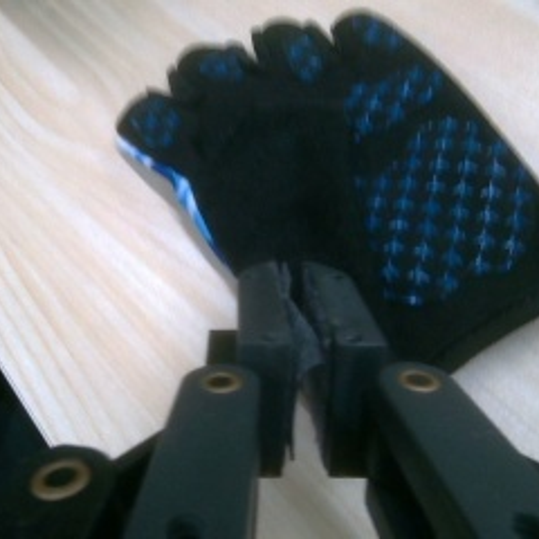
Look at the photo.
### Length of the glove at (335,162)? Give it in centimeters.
11.2 cm

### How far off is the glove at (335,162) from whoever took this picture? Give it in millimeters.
130 mm

